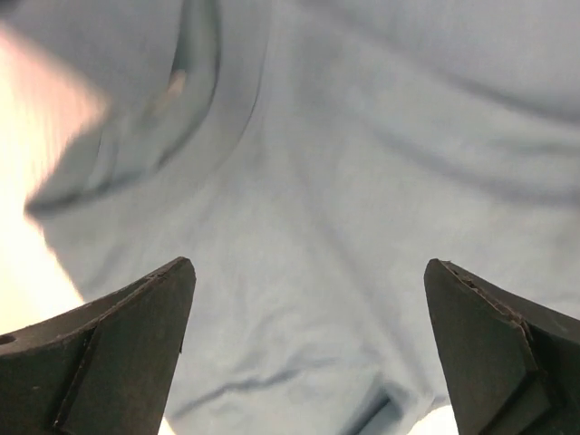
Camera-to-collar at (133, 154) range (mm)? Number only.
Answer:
219
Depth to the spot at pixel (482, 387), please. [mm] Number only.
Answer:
95
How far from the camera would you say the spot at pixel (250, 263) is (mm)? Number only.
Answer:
258
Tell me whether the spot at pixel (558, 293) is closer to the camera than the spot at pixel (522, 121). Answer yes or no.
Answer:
No.
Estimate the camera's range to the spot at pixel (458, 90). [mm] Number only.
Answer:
238
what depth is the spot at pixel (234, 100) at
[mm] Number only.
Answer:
217
